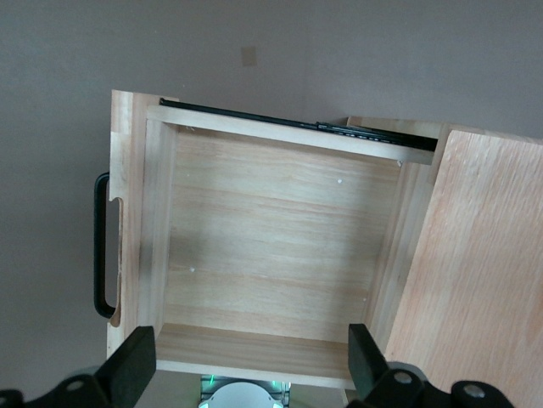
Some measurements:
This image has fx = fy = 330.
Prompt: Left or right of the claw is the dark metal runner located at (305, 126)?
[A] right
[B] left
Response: [A] right

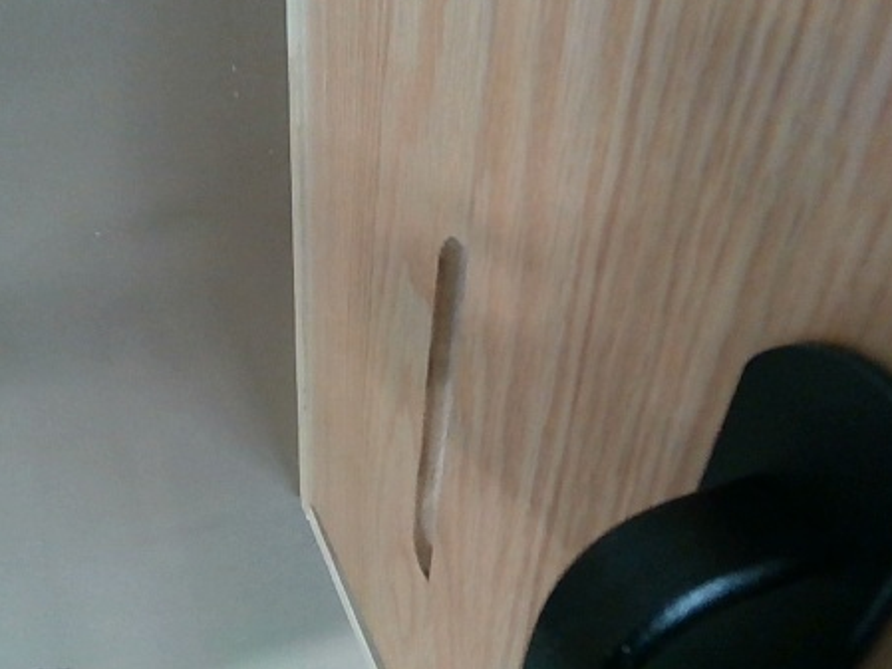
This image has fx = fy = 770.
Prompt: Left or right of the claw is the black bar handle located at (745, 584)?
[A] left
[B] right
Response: [B] right

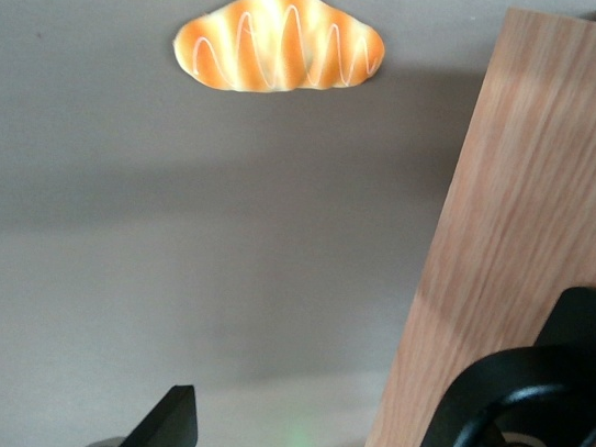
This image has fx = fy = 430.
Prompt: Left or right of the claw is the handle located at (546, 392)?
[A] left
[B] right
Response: [B] right

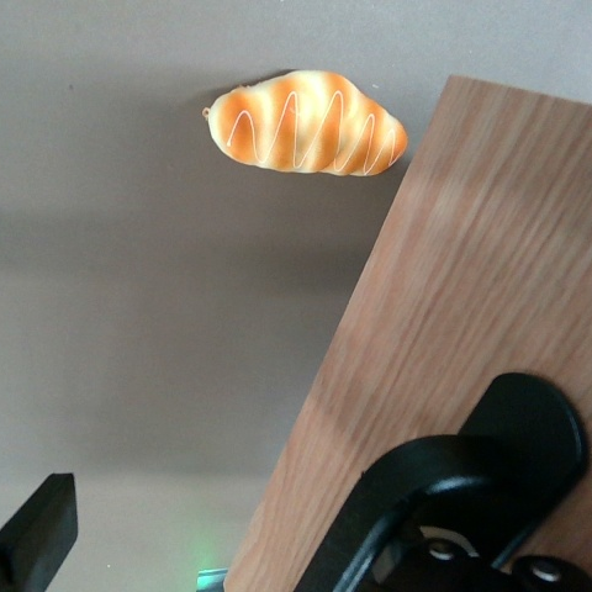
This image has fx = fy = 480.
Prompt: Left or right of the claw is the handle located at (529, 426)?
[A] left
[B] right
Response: [B] right

